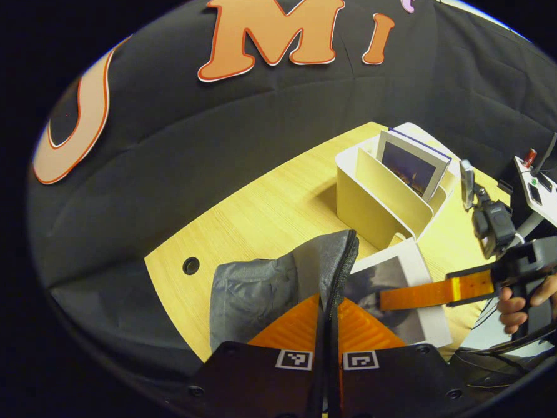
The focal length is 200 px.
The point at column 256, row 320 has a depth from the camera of 0.319 meters.
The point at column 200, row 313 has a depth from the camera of 0.397 meters.
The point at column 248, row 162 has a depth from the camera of 0.571 meters.
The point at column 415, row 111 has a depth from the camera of 0.683 meters.
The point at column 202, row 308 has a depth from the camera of 0.406 meters.
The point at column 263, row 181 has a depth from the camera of 0.649 meters.
